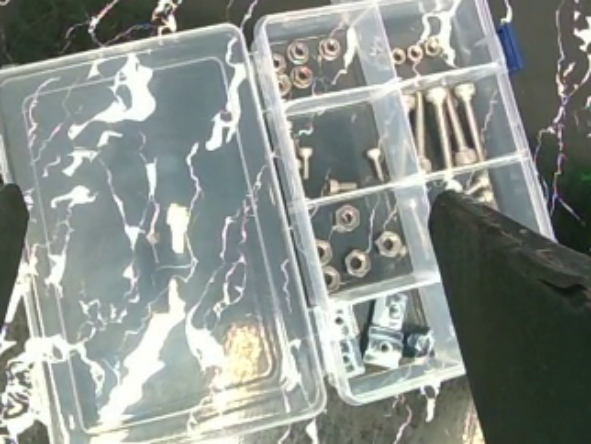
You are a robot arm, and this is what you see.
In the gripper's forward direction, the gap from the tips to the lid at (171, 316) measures 81 mm.
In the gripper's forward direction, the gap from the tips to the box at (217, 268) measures 104 mm.
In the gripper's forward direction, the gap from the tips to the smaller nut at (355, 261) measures 114 mm.
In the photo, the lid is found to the left of the gripper.
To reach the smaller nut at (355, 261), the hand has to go right.
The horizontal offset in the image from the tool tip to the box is 9 mm to the left.
